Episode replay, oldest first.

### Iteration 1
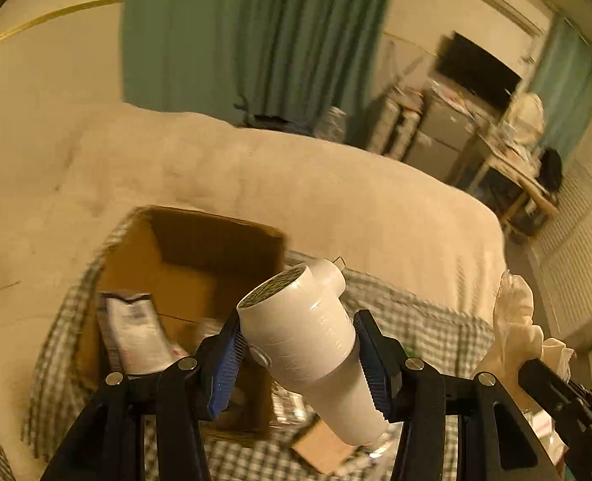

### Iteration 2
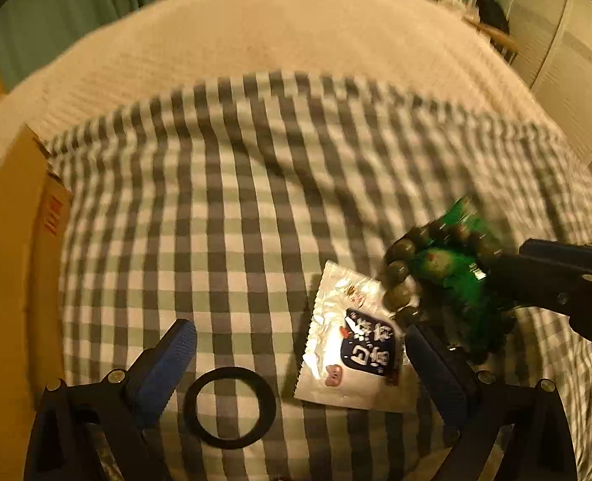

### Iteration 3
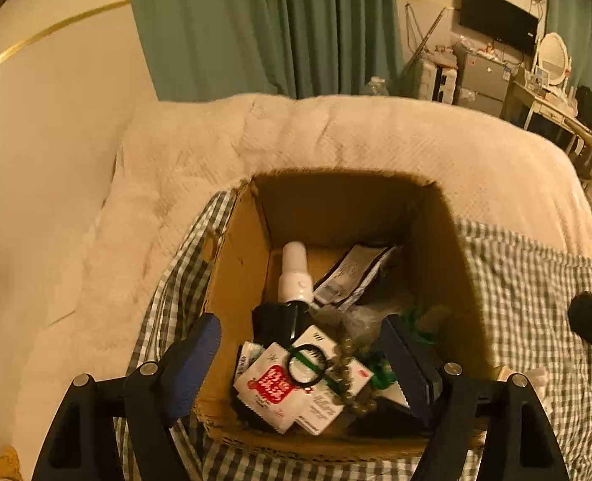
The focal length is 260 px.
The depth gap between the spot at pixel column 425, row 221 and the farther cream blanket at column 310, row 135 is 20.9 centimetres.
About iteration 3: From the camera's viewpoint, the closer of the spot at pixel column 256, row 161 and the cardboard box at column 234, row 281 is the cardboard box at column 234, row 281.
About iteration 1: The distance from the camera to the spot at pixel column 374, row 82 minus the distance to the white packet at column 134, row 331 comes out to 152.8 centimetres.
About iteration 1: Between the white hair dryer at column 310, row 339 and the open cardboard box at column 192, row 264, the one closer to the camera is the white hair dryer.
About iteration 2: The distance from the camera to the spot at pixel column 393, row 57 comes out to 18.8 centimetres.
